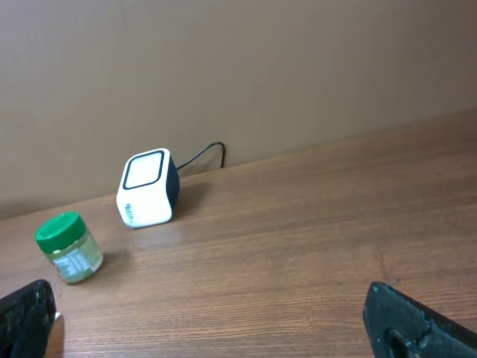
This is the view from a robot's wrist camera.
> If the screen darkens row by row starting at the bottom, which of the green-lidded jar or the white barcode scanner goes dark first?
the green-lidded jar
> If someone behind the camera can't find the white barcode scanner, should I say check to the left or right of the green-lidded jar?
right
> Which direction, right or left, would the white barcode scanner need to go to end up on the other side of the green-lidded jar as seen by the camera?
left
> Going from the bottom of the image toward the top, which do you get to later: the green-lidded jar or the white barcode scanner?
the white barcode scanner
